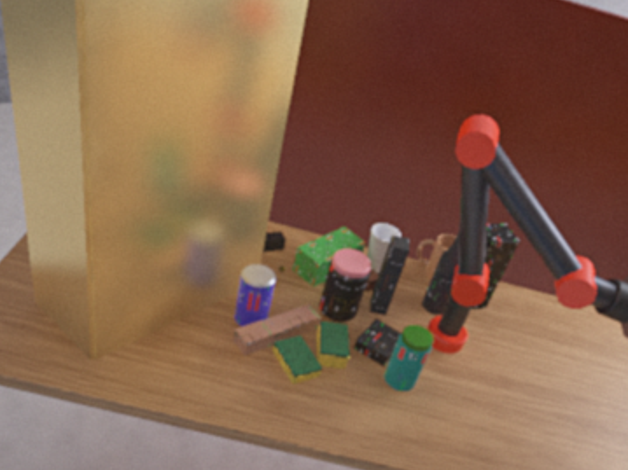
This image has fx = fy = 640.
the jar at (408, 357) observed depth (m) ... 1.2
depth at the can at (254, 294) (m) ... 1.2
the box at (320, 254)/the spot at pixel (520, 60) closer to camera ... box at (320, 254)
camera range to the bottle at (441, 280) (m) ... 1.4
closest to lens, the spot at pixel (90, 186) or the spot at pixel (457, 352) ... spot at pixel (90, 186)
the spot at pixel (567, 283) z distance from camera (m) ... 1.1
nearest pick (the spot at pixel (488, 9), the spot at pixel (217, 325)) ... spot at pixel (217, 325)
the spot at pixel (359, 275) observed depth (m) ... 1.3
